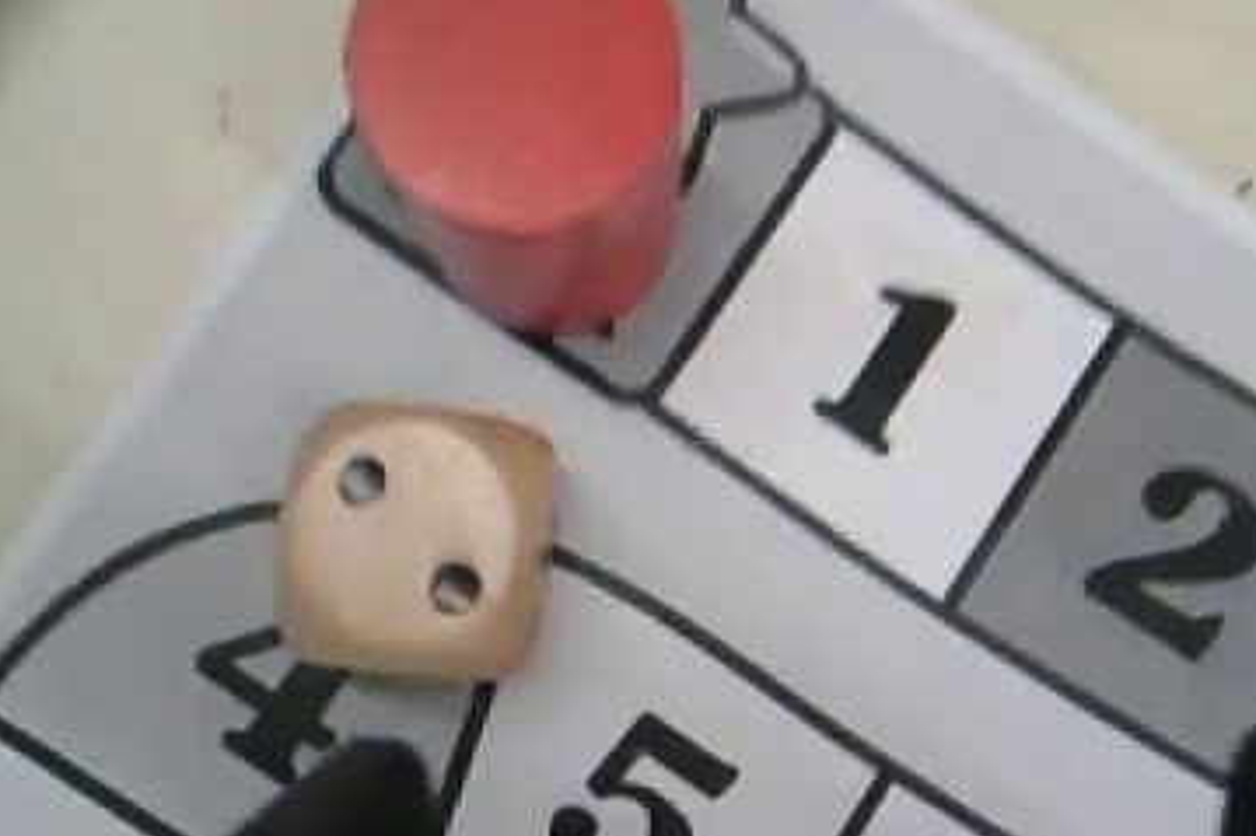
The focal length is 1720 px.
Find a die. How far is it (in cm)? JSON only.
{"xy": [414, 519], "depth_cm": 19.4}
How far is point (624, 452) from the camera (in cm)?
22.6
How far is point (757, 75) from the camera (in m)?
0.231
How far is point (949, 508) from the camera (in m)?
0.228
